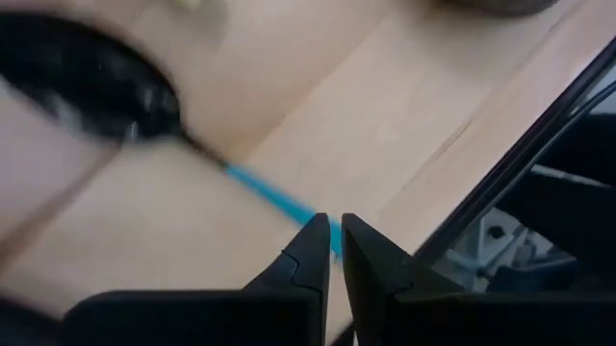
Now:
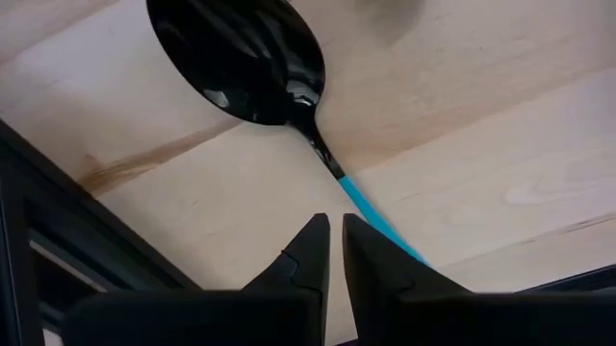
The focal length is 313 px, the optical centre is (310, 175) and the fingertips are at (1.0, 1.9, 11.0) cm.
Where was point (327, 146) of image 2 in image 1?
[208, 145]
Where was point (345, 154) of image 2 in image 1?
[226, 147]
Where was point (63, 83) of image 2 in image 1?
out of view
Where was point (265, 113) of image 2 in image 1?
[142, 134]
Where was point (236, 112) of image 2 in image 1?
[112, 142]
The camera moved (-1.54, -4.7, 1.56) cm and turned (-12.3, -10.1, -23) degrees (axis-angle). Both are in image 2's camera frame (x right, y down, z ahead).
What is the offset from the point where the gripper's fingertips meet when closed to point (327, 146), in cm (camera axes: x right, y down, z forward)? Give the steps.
Match in image 1: (208, 145)
Lens distortion: small
Corrected for the turn = (208, 145) rotated by (12.3, 10.1, 23) degrees = (295, 51)
Disparity in y = 51 - 146 = -95 px
Pixels from centre = 51 - 175 = -124 px
Depth = (focal length * move down - pixels from centre * move ahead) / disparity = (313 * (-4.7) - (-124) * 1.56) / (-95) = (-1471.1 - (-193.44)) / (-95) = -1277.66 / (-95) = 13.4 cm
Right of the camera = (x - centre x) * depth / focal length = (327 - 310) * 13.4 / 313 = 0.7 cm
Down from the camera = (y - centre y) * depth / focal length = (146 - 175) * 13.4 / 313 = -1.2 cm
From the fingertips = (right, down, depth) - fingertips = (0.7, -1.2, 13.4) - (1.0, 1.9, 11.0) = (-0.3, -3.1, 2.4) cm
Would closing now pinch that exact spot? no
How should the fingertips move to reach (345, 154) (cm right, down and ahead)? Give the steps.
Match in image 1: (226, 147)
Lens distortion: small
Corrected for the turn = (226, 147) rotated by (12.3, 10.1, 23) degrees = (310, 59)
Disparity in y = 59 - 154 = -95 px
Pixels from centre = 59 - 175 = -116 px
Depth = (focal length * move down - pixels from centre * move ahead) / disparity = (313 * (-4.7) - (-116) * 1.56) / (-95) = (-1471.1 - (-180.96)) / (-95) = -1290.14 / (-95) = 13.6 cm
Right of the camera = (x - centre x) * depth / focal length = (345 - 310) * 13.6 / 313 = 1.5 cm
Down from the camera = (y - centre y) * depth / focal length = (154 - 175) * 13.6 / 313 = -0.9 cm
From the fingertips = (right, down, depth) - fingertips = (1.5, -0.9, 13.6) - (1.0, 1.9, 11.0) = (0.5, -2.8, 2.6) cm
Would closing now pinch that exact spot? no
